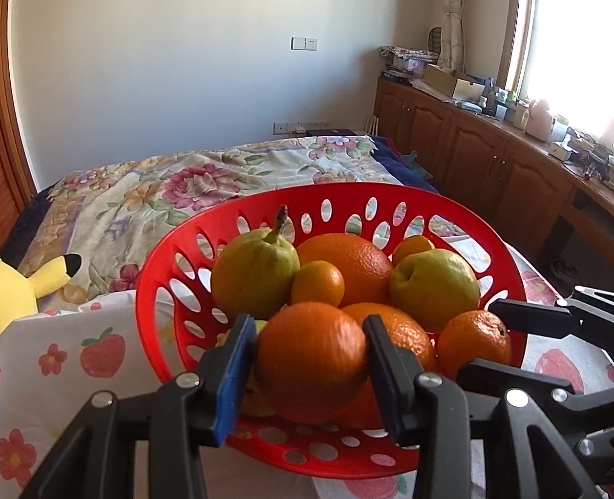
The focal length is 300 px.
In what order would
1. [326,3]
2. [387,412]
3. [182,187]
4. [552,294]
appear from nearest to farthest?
1. [387,412]
2. [552,294]
3. [182,187]
4. [326,3]

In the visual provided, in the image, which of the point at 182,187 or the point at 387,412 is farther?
the point at 182,187

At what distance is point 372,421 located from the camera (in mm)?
145

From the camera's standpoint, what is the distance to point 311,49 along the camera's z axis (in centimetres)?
163.3

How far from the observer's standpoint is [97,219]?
75.3cm

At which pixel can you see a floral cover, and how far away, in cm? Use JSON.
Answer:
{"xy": [215, 186], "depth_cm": 95.8}

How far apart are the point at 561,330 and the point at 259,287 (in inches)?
7.21

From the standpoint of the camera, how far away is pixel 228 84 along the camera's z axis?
1.629m

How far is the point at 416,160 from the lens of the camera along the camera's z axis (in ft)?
5.839

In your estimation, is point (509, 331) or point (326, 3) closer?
point (509, 331)

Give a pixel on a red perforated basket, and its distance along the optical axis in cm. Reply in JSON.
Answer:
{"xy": [151, 292], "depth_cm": 14.7}

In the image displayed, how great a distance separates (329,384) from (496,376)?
2.91 inches

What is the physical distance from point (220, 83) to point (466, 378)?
1.942 metres

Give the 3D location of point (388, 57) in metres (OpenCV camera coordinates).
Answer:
(0.567, -1.352, 1.745)

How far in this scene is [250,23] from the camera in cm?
140.3

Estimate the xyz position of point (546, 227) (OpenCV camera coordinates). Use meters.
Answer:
(1.054, -0.093, 1.011)

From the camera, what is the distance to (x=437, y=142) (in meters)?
1.570

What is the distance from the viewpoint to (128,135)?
62.06 inches

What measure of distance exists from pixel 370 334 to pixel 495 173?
59.04 inches
